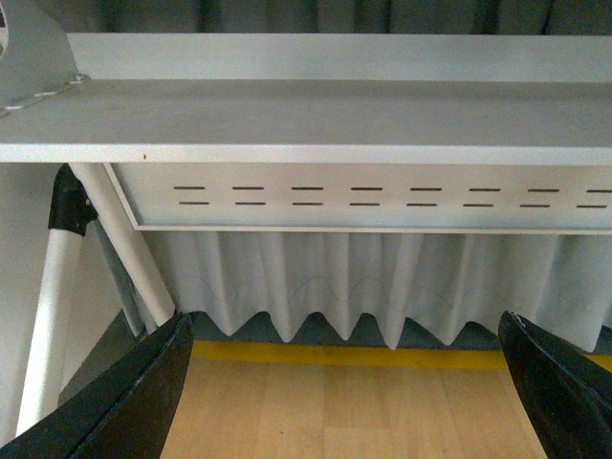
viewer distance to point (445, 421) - 68.1 cm
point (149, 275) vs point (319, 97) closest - point (319, 97)
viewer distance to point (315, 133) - 38.7 cm
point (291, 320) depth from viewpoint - 79.0 cm
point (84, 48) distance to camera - 47.8 cm
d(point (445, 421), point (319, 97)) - 59.4 cm
